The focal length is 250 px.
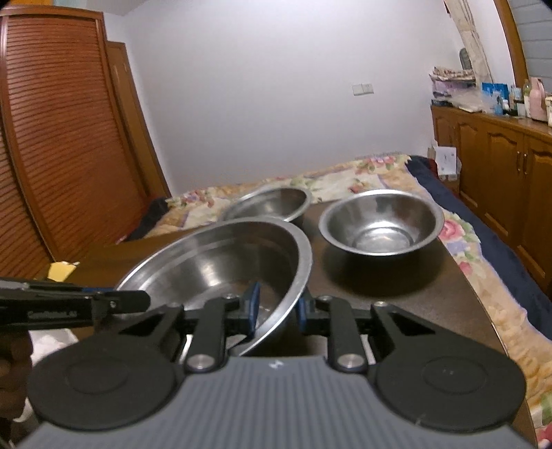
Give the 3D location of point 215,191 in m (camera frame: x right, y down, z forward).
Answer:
(-0.379, -0.211, 1.532)

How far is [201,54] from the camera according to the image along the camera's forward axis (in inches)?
70.80

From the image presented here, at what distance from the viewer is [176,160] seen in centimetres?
231.9

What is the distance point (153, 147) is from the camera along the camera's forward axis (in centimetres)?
224.6

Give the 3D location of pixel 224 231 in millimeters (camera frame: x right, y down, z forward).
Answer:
(-47, 5, 224)

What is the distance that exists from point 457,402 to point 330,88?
219.4 centimetres

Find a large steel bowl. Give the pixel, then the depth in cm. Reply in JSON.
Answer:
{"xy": [221, 263], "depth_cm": 22.5}

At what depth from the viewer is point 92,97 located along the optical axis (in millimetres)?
953

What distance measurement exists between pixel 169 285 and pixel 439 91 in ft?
7.385

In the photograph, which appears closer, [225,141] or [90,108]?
[90,108]

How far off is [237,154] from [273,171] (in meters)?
0.357

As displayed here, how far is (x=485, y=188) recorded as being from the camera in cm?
121.1

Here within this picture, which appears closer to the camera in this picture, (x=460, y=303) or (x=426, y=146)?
(x=460, y=303)

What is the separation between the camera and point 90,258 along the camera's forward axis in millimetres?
486

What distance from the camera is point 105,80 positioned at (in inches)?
40.63

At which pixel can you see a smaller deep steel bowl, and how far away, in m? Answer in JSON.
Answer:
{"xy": [381, 221], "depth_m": 0.294}

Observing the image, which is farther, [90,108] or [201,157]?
[201,157]

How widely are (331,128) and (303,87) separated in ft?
1.384

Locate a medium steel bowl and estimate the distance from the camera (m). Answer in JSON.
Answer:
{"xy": [273, 202], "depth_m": 0.386}

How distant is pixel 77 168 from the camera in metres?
0.892
